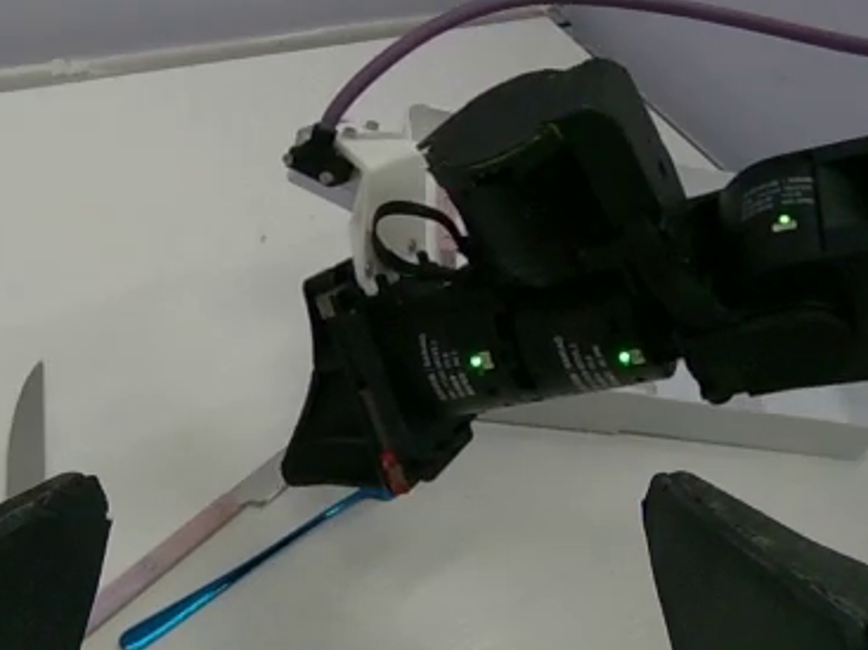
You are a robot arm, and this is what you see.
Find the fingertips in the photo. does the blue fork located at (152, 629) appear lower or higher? lower
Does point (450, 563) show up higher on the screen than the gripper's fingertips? no
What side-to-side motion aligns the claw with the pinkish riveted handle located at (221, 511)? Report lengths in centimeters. left by 9.0 cm
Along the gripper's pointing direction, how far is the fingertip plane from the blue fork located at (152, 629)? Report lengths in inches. ~4.1 in
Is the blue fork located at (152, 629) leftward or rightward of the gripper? left
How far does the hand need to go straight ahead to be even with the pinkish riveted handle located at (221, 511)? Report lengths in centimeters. ~17.0 cm
